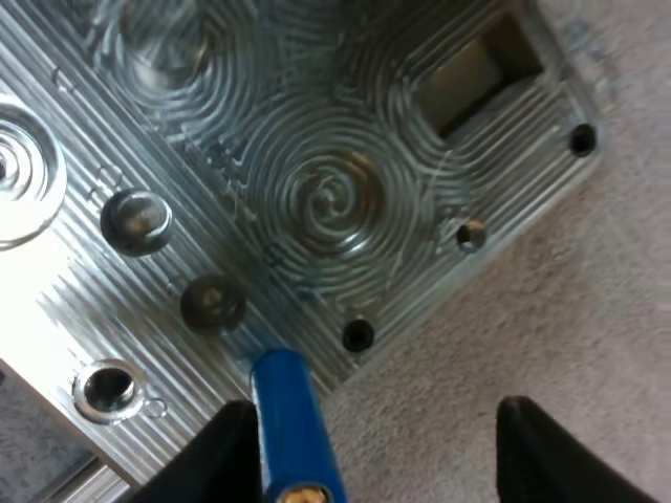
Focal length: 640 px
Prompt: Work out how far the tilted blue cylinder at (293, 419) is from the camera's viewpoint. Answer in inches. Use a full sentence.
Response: The tilted blue cylinder at (293, 419) is at a depth of 6 in.

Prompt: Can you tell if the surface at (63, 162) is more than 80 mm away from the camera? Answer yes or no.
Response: yes

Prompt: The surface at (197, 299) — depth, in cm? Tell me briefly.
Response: The surface at (197, 299) is at a depth of 18 cm.

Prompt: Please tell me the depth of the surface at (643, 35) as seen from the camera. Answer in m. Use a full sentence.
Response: The camera sees the surface at (643, 35) at a depth of 0.27 m.

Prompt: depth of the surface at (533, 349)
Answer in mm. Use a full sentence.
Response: Measured from the camera, the surface at (533, 349) is 285 mm away.

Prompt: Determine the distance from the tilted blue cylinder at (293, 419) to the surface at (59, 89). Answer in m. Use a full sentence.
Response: The estimated distance from the surface at (59, 89) to the tilted blue cylinder at (293, 419) is 0.10 m.

